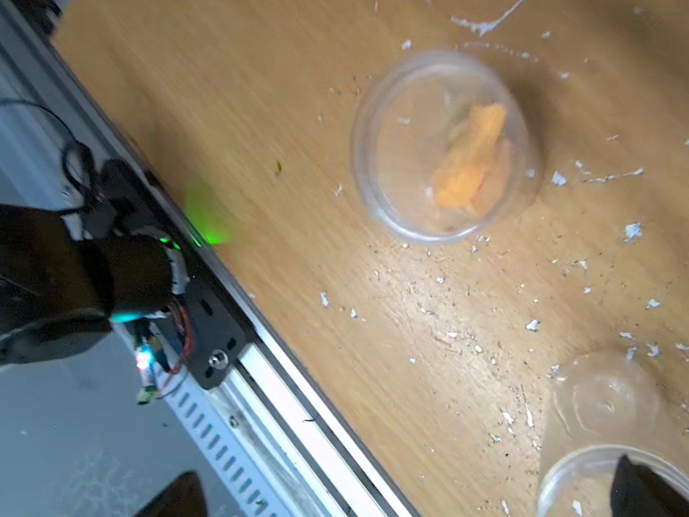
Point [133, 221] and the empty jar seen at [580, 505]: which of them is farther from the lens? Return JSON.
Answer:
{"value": "point [133, 221]"}
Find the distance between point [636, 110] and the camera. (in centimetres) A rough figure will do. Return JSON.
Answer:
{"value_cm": 22}
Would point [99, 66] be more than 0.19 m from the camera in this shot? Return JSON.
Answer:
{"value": true}
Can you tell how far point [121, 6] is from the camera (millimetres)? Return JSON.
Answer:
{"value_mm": 391}
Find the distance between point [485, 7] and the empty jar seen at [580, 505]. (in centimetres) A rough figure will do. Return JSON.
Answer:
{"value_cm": 25}
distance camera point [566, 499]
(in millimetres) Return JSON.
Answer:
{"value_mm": 153}
